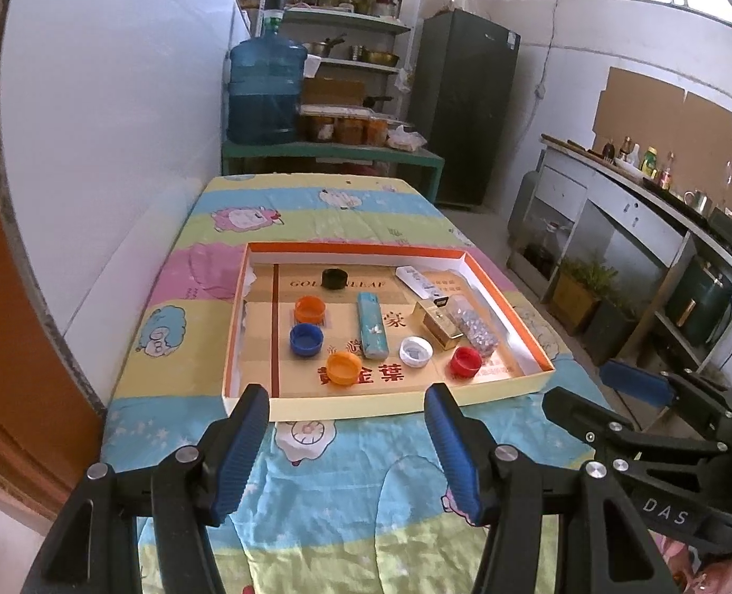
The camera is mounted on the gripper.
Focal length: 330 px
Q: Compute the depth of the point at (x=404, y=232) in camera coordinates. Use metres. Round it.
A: 0.54 m
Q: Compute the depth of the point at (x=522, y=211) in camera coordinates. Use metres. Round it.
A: 1.69 m
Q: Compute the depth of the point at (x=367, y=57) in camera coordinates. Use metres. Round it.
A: 1.73 m
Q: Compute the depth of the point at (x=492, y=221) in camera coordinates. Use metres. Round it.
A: 2.28 m
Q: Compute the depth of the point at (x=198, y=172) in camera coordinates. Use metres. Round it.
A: 0.60 m
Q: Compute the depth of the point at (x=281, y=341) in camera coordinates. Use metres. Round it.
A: 0.29 m
